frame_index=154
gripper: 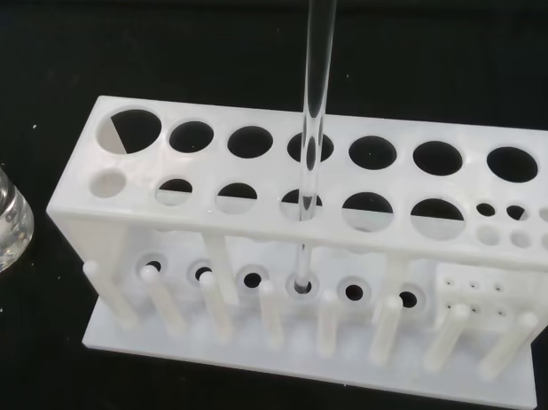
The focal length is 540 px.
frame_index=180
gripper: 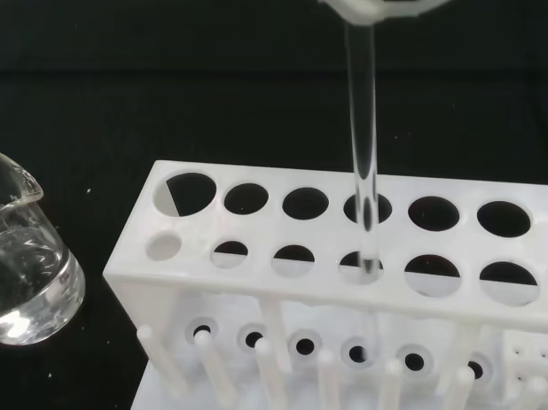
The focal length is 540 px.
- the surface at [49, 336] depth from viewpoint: 0.319 m
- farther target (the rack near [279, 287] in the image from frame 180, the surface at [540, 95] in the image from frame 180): the surface at [540, 95] in the image from frame 180
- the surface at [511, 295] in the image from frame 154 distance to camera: 0.280 m
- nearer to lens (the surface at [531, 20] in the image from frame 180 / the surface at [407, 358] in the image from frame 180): the surface at [407, 358] in the image from frame 180
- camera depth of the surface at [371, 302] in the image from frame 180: 0.212 m
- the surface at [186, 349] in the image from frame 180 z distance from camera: 0.297 m
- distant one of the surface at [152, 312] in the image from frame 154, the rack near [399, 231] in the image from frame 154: the surface at [152, 312] in the image from frame 154
